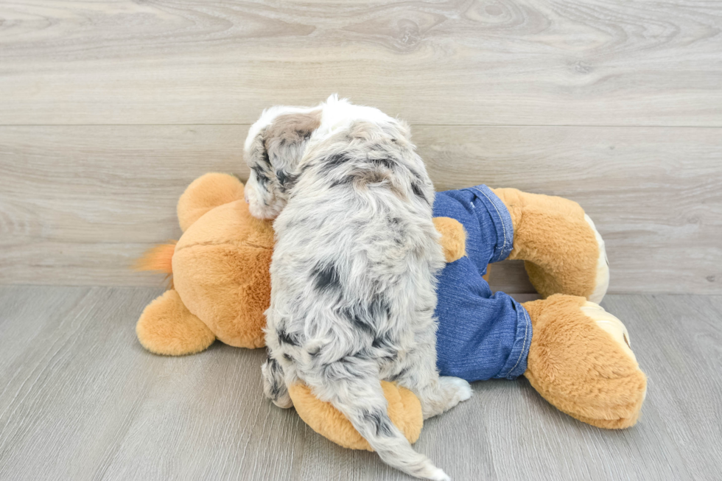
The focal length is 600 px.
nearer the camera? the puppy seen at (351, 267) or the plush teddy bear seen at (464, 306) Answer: puppy
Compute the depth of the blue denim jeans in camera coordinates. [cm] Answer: 57.8
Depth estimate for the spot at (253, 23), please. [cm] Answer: 64.2
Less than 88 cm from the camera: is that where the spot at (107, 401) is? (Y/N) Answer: Y
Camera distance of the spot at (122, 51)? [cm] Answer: 66.6
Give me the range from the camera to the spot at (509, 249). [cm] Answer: 63.5
